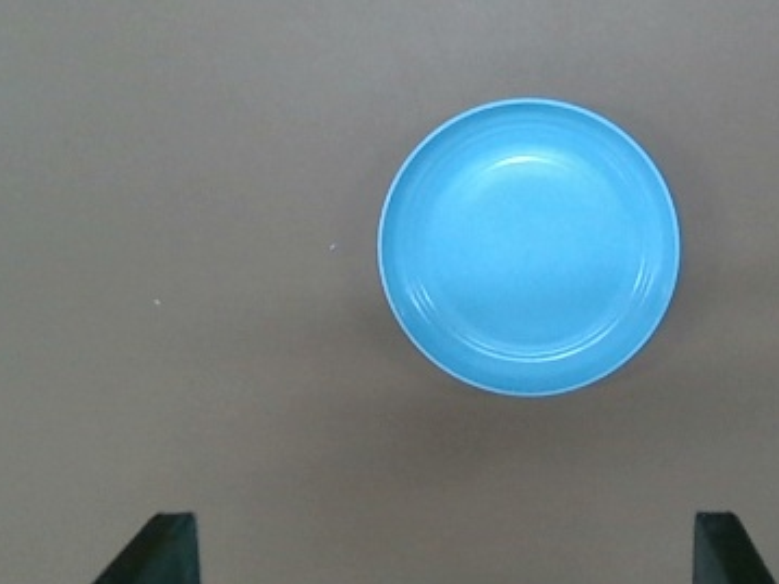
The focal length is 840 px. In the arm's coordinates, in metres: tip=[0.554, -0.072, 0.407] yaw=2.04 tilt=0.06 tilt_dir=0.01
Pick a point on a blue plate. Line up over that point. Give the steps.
Blue plate: at (526, 224)
Spot straight below the gripper: (503, 218)
Gap right in the image ≈ 0.015 m
Gap up in the image ≈ -0.004 m
Image right, in the arm's axes = (cos(yaw), sin(yaw)) = (cos(2.04), sin(2.04)) = (-0.452, 0.892)
Image up, in the arm's axes = (-sin(yaw), cos(yaw)) = (-0.892, -0.452)
Move = gap right · image right + gap up · image up = 0.015 · (-0.452, 0.892) + (-0.004) · (-0.892, -0.452) = (-0.003, 0.015) m
Goal = tip + move = (0.554, -0.072) + (-0.003, 0.015) = (0.551, -0.057) m
Distance to move = √((-0.003)² + 0.015²) = 0.015 m
Lined up to begin with (within 0.02 m)? 0.015 < 0.02, so yes
